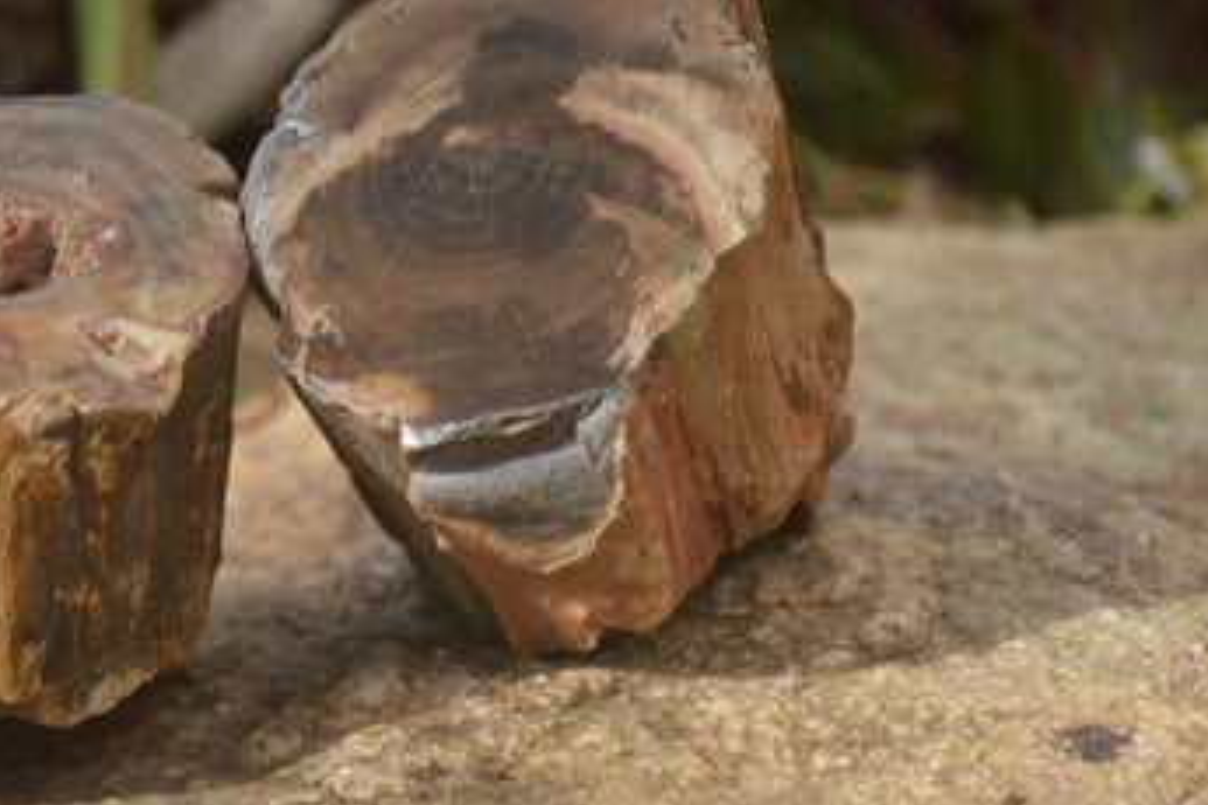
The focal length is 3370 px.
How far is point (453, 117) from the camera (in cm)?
36.7
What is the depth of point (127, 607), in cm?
36.2
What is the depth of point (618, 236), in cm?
35.9
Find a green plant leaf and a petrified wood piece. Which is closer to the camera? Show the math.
Green plant leaf: at (1024, 120), depth ≈ 62.0 cm
Petrified wood piece: at (554, 274), depth ≈ 35.9 cm
Compare the depths: 35.9 < 62.0
Answer: petrified wood piece
